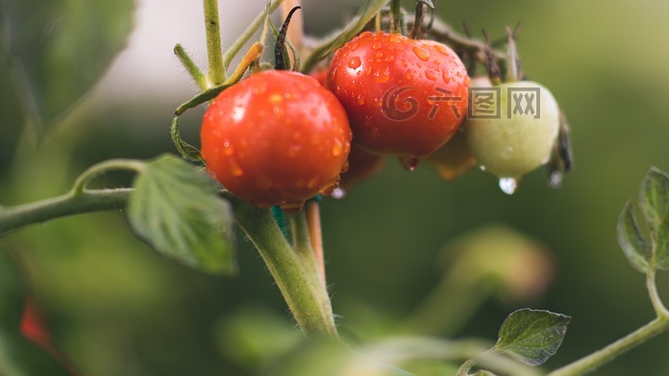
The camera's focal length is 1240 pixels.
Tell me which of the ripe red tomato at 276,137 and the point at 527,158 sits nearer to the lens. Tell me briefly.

the ripe red tomato at 276,137

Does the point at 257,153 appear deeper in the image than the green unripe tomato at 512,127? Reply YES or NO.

NO

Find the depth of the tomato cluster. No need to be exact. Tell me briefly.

Roughly 0.30 m.

